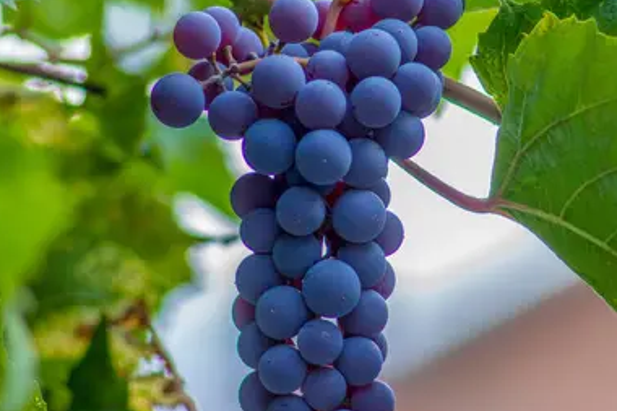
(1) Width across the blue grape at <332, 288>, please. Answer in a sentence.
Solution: It measures about 0.018 meters.
